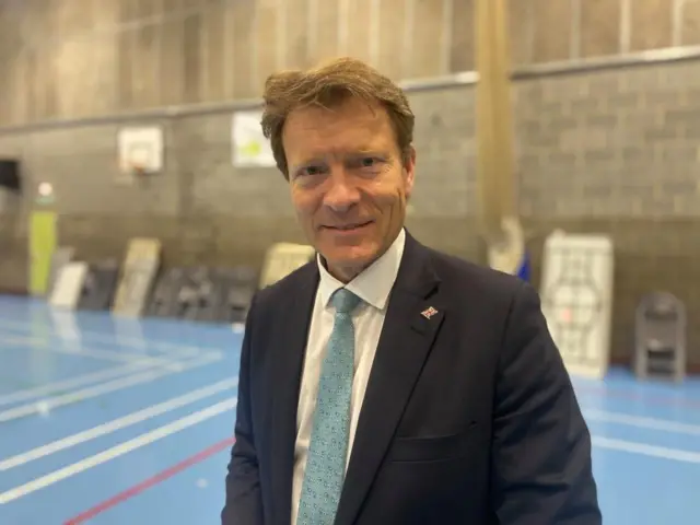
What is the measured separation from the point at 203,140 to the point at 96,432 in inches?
203

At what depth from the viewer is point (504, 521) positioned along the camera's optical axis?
1.16 m

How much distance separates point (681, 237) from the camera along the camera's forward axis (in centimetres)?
550

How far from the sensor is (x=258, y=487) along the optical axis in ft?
4.86

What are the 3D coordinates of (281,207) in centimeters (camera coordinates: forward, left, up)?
(791, 83, 67)

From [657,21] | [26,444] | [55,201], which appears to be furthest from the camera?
[55,201]

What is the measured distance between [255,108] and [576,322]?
4.60 m

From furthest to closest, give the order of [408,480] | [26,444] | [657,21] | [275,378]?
1. [657,21]
2. [26,444]
3. [275,378]
4. [408,480]

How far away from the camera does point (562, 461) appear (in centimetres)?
113

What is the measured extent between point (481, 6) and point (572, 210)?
2.05 m

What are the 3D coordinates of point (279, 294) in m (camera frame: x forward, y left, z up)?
(1.53, 0.16, -0.08)

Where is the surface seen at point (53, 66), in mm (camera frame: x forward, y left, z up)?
(10102, 4579, 3027)

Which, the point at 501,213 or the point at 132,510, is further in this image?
the point at 501,213

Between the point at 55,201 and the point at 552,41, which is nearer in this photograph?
the point at 552,41

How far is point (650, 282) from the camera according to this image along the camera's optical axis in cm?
565

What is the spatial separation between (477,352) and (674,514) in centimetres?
239

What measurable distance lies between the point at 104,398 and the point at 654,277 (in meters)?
4.58

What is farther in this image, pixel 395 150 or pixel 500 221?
pixel 500 221

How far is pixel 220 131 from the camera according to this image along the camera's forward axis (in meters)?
8.37

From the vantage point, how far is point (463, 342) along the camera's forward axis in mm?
1212

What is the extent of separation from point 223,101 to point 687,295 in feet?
18.9

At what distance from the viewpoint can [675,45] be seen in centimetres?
550

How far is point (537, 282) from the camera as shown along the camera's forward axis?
242 inches
